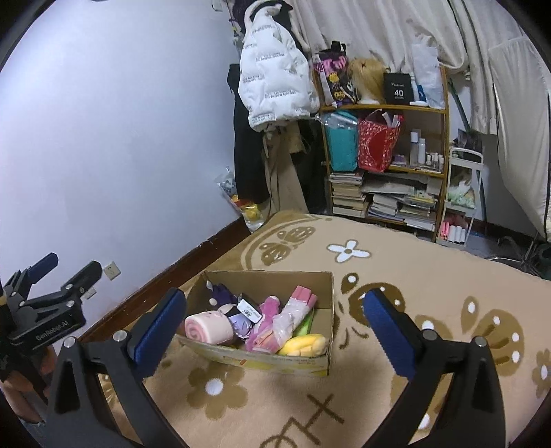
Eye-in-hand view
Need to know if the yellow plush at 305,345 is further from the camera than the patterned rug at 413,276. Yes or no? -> no
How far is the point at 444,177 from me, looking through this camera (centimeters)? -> Roughly 79.0 cm.
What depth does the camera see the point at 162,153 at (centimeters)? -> It's 101.3 cm away.
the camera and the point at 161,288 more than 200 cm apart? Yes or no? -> no
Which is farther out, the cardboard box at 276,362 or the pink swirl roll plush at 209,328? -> That's the pink swirl roll plush.
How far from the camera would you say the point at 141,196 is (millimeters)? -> Approximately 991 mm.
